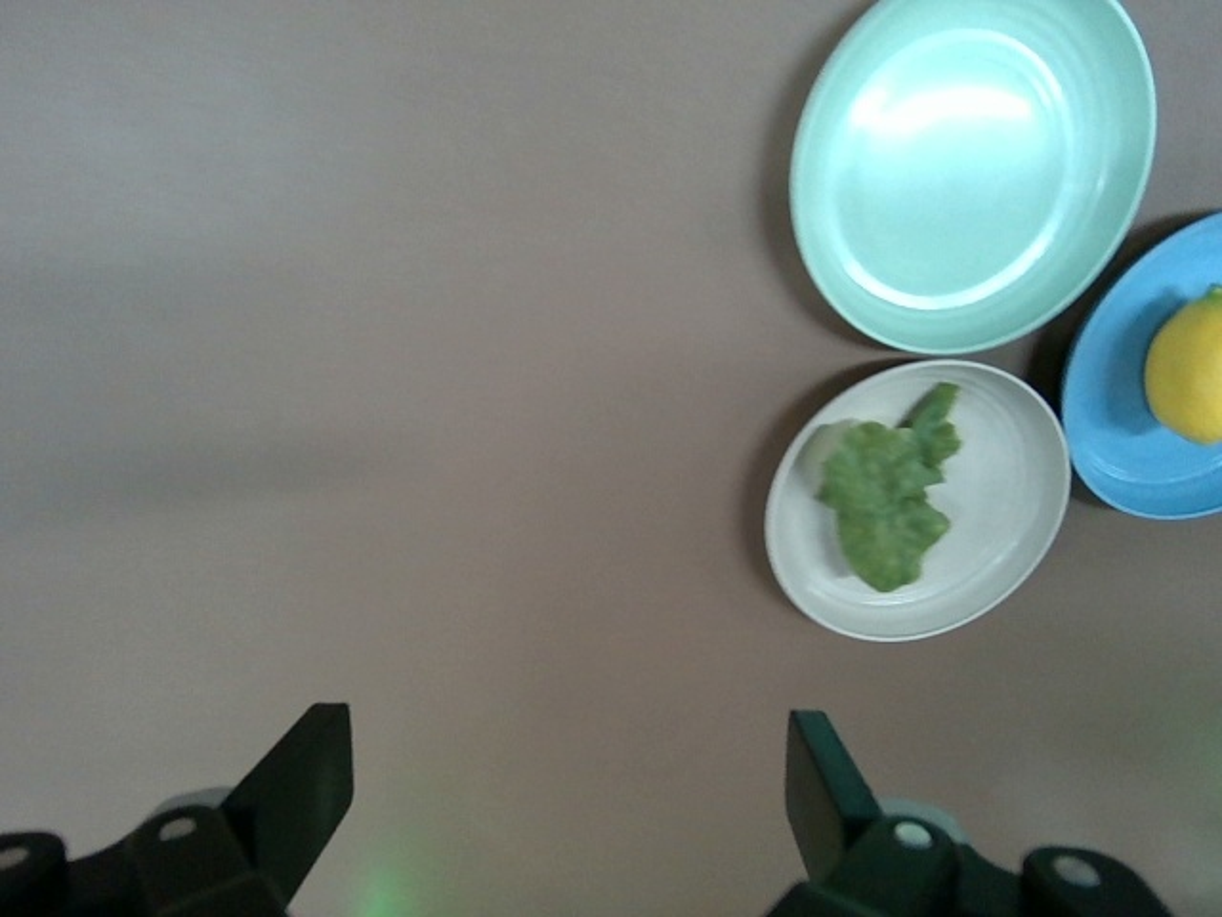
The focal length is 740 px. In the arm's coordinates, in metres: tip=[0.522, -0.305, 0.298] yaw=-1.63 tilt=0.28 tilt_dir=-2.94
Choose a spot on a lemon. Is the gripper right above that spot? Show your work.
Lemon: at (1188, 363)
Where the gripper would land: (560, 395)
Error right in the picture: about 0.359 m
Error up in the picture: about 0.017 m
Picture right, in the arm's axes = (cos(yaw), sin(yaw)) = (cos(-1.63), sin(-1.63)) = (-0.059, -0.998)
Picture up, in the arm's axes = (-sin(yaw), cos(yaw)) = (0.998, -0.059)
Move = error right * picture right + error up * picture up = 0.359 * (-0.059, -0.998) + 0.017 * (0.998, -0.059) = (-0.004, -0.359) m
New position = tip + move = (0.522, -0.305) + (-0.004, -0.359) = (0.518, -0.664) m
Length of the move = sqrt((-0.004)^2 + (-0.359)^2) = 0.359 m
Lined up (within 0.02 m)? 0.359 >= 0.02, so no
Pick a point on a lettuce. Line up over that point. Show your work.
Lettuce: at (886, 490)
Where the gripper would land: (560, 395)
Error right in the picture: about 0.192 m
Error up in the picture: about -0.056 m
Picture right, in the arm's axes = (cos(yaw), sin(yaw)) = (cos(-1.63), sin(-1.63)) = (-0.059, -0.998)
Picture up, in the arm's axes = (-sin(yaw), cos(yaw)) = (0.998, -0.059)
Move = error right * picture right + error up * picture up = 0.192 * (-0.059, -0.998) + (-0.056) * (0.998, -0.059) = (-0.067, -0.188) m
New position = tip + move = (0.522, -0.305) + (-0.067, -0.188) = (0.455, -0.493) m
Length of the move = sqrt((-0.067)^2 + (-0.188)^2) = 0.200 m
Lined up to begin with (within 0.02 m)? 0.200 >= 0.02, so no
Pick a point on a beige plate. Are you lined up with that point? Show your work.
Beige plate: at (1001, 533)
Where the gripper would land: (560, 395)
Error right in the picture: about 0.292 m
Error up in the picture: about -0.106 m
Picture right, in the arm's axes = (cos(yaw), sin(yaw)) = (cos(-1.63), sin(-1.63)) = (-0.059, -0.998)
Picture up, in the arm's axes = (-sin(yaw), cos(yaw)) = (0.998, -0.059)
Move = error right * picture right + error up * picture up = 0.292 * (-0.059, -0.998) + (-0.106) * (0.998, -0.059) = (-0.123, -0.285) m
New position = tip + move = (0.522, -0.305) + (-0.123, -0.285) = (0.399, -0.590) m
Length of the move = sqrt((-0.123)^2 + (-0.285)^2) = 0.310 m
Lined up (within 0.02 m)? 0.310 >= 0.02, so no
